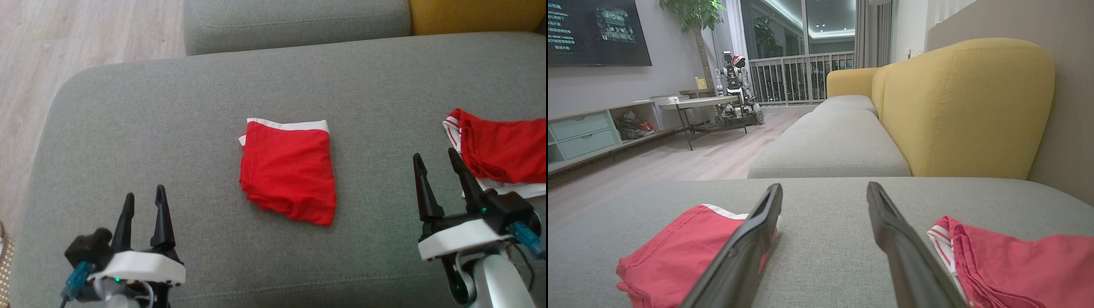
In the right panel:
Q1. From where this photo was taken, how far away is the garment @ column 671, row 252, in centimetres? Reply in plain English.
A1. The garment @ column 671, row 252 has a depth from the camera of 25 cm.

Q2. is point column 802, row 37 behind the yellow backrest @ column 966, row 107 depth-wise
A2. Yes.

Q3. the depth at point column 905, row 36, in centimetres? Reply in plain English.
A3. Looking through the camera, point column 905, row 36 is about 226 cm away.

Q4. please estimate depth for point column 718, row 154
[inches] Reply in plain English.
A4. Point column 718, row 154 appears at a camera distance of 79 in.

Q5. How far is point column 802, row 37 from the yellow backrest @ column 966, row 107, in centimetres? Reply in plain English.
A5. The straight-line distance between point column 802, row 37 and the yellow backrest @ column 966, row 107 is 397 cm.

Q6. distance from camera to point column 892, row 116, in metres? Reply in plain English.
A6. Seen from the camera, point column 892, row 116 lies at a depth of 1.11 m.

